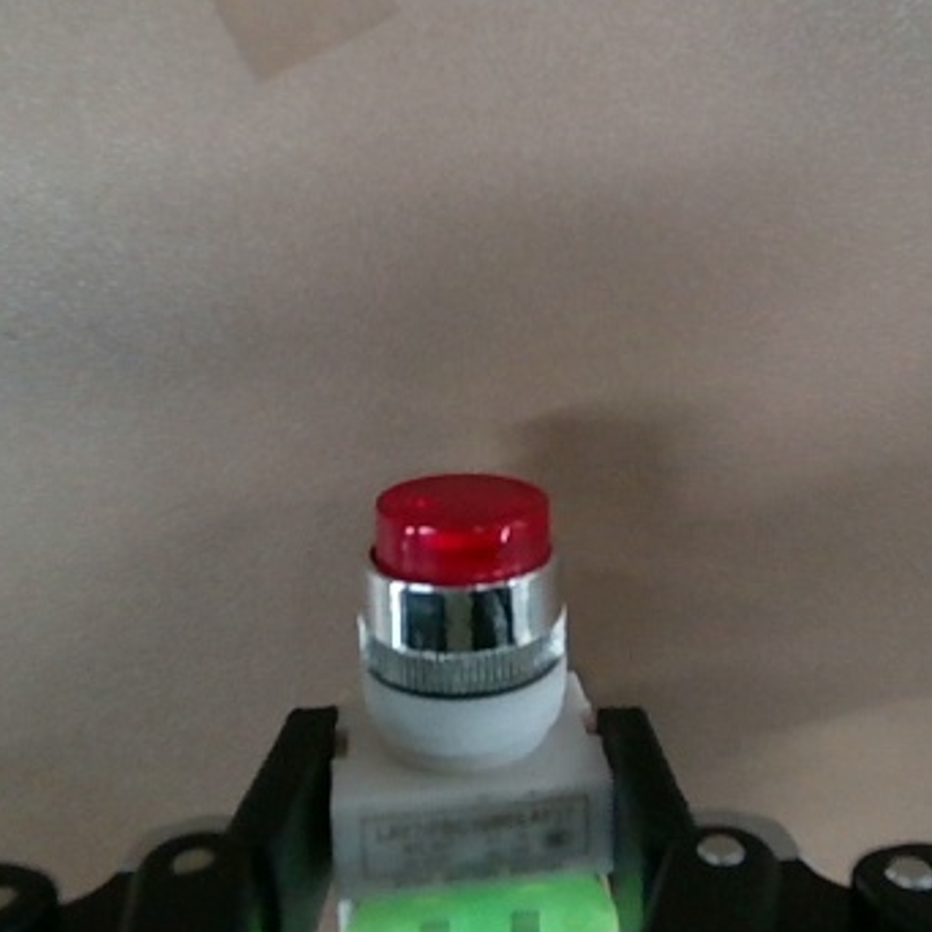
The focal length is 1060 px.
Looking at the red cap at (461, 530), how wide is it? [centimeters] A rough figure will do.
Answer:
About 2 cm across.
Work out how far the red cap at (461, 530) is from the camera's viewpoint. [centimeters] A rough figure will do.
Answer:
Roughly 14 cm.
